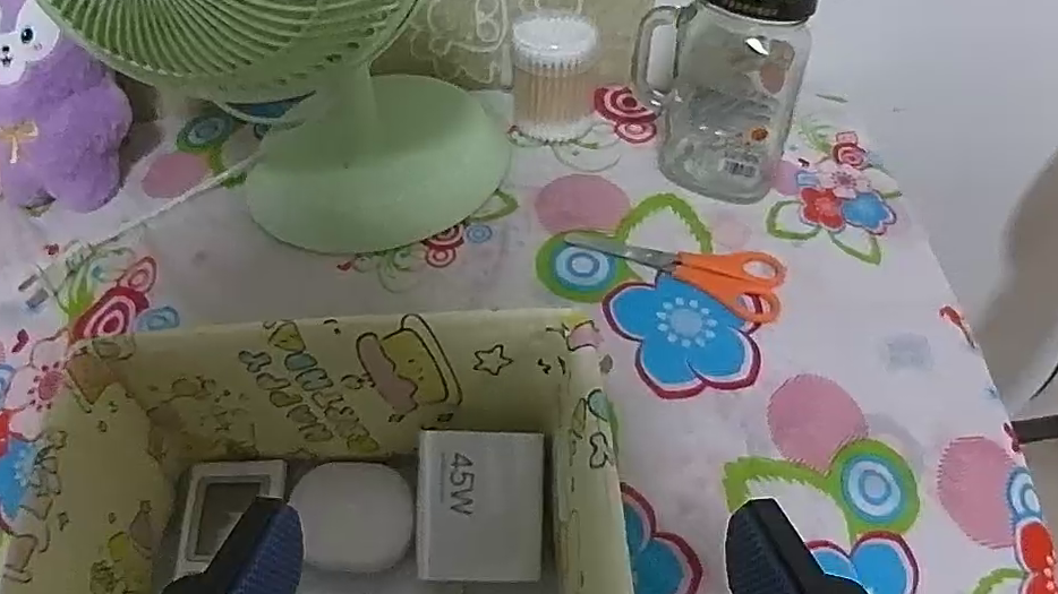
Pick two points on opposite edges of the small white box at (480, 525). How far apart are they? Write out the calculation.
Actual span ≈ 5.5 cm
Edges: (479, 580), (482, 432)
Span in the image = √((482 − 479)² + (580 − 432)²) = 148 px
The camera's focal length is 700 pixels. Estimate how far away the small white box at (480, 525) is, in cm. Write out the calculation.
Distance = focal length × actual span / span in the image = 700 × 5.5 / 148 = 26.0 cm
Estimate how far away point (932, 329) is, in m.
0.350
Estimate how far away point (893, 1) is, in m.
0.448
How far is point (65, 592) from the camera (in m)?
0.194
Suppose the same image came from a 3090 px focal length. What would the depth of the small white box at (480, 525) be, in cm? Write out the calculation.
Distance = focal length × actual span / span in the image = 3090 × 5.5 / 148 = 114.8 cm
